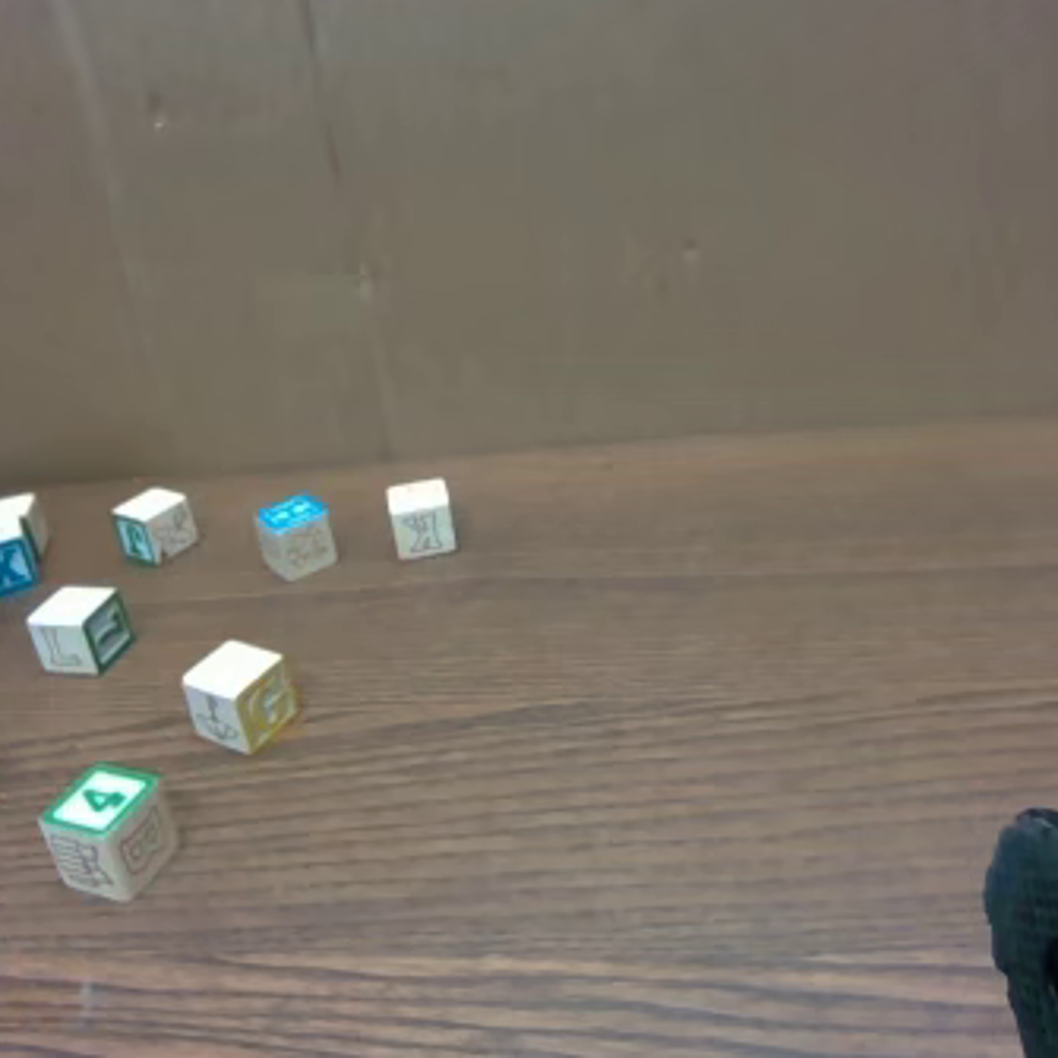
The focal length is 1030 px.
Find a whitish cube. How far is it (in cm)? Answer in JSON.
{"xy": [80, 626], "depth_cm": 45.9}
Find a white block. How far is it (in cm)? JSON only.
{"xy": [241, 693], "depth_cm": 39.5}
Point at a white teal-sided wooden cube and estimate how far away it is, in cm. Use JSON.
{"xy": [108, 822], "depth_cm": 33.5}
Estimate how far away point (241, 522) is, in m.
0.596
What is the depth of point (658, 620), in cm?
45.5
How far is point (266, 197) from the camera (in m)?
0.596
